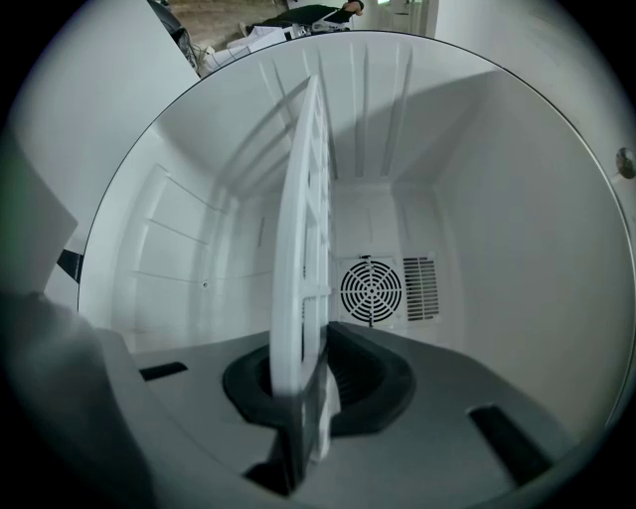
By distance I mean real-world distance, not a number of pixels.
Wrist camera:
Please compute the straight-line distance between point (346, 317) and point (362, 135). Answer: 23.1 cm
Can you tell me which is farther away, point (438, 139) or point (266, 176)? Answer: point (266, 176)
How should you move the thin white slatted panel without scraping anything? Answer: Keep a firm but gentle grip on its edge and move it slowly, keeping it clear of the side walls.
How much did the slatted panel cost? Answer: I can't tell what the panel cost from a photo.
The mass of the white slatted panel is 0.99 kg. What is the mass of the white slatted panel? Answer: The white slatted panel has a mass of 0.99 kg.
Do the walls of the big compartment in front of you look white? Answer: Yes, the walls of the compartment look white.
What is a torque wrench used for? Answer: A torque wrench is used to tighten bolts or nuts to a specific torque.
